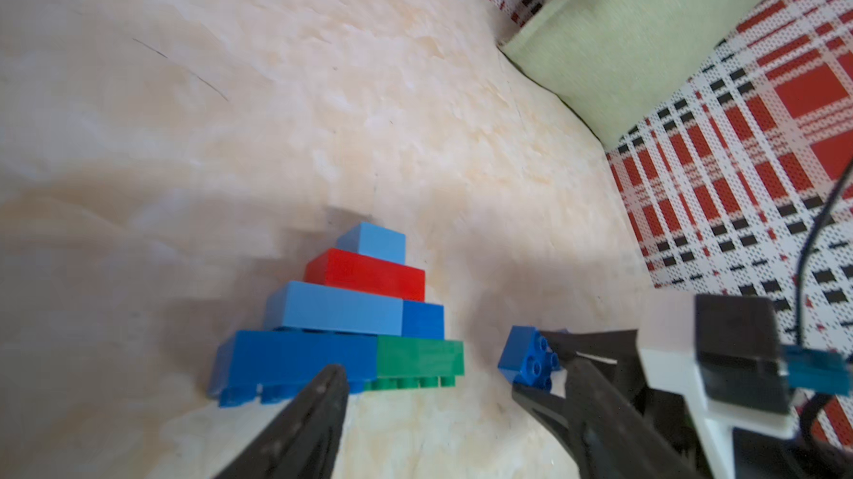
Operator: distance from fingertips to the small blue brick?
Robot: 139 mm.
